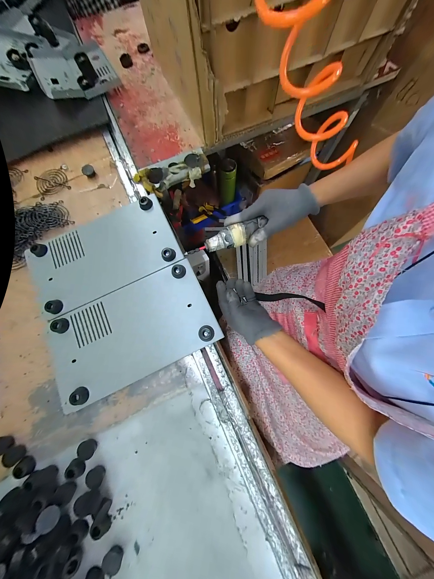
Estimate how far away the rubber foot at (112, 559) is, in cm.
24.9
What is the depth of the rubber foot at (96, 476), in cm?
27.4
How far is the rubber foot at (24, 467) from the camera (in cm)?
27.3
